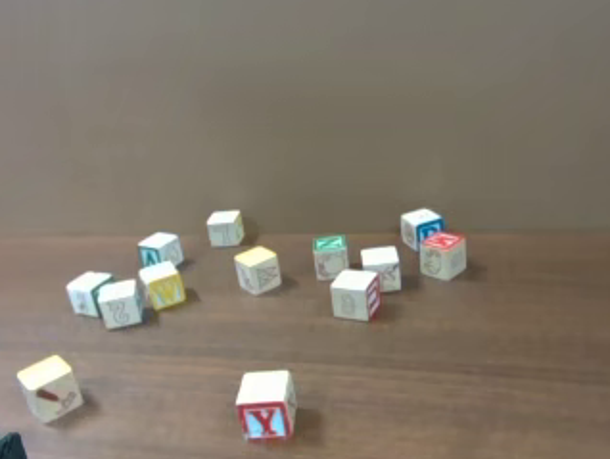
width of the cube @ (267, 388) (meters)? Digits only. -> 0.036
